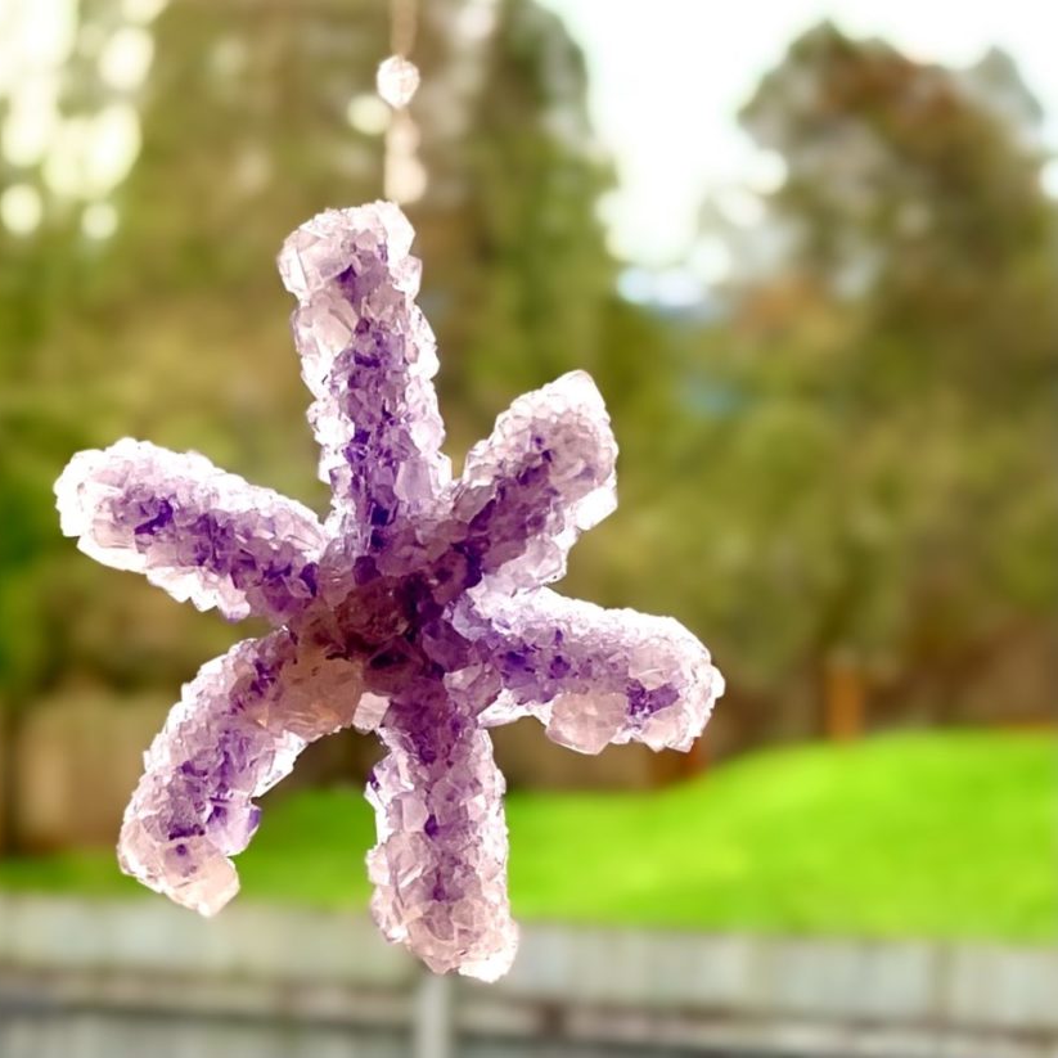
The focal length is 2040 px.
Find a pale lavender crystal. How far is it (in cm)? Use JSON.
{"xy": [385, 611], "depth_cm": 24.7}
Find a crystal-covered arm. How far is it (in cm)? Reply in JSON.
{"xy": [367, 367], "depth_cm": 24.9}
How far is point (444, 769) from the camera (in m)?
0.25
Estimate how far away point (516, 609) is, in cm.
25.3
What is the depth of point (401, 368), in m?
0.25
